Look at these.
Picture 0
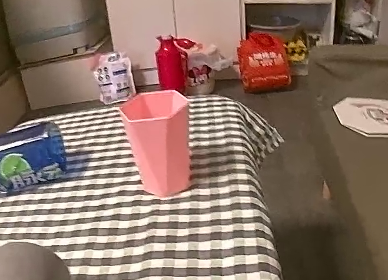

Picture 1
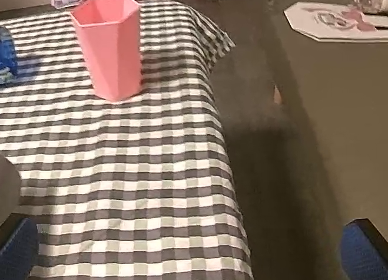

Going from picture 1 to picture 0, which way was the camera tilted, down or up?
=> up
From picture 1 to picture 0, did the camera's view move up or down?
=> up
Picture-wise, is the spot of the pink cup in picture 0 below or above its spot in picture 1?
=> below
